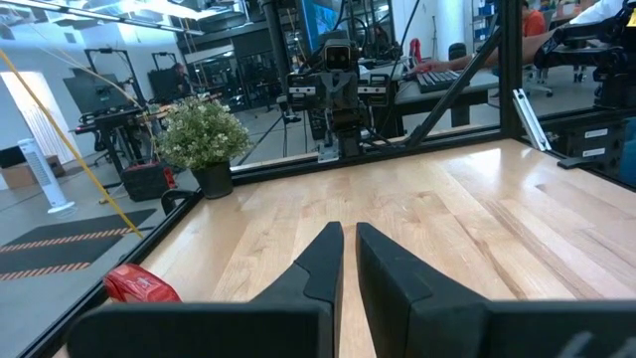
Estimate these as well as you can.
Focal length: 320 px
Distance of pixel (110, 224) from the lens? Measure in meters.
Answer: It's 3.247 meters away.
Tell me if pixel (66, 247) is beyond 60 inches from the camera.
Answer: Yes.
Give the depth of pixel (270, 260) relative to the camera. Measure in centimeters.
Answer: Depth: 45.2 centimeters.
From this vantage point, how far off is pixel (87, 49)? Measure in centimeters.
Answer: About 426.1 centimeters.
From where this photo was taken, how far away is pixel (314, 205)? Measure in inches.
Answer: About 23.4 inches.
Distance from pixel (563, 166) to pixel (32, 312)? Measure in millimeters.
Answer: approx 2817 millimeters
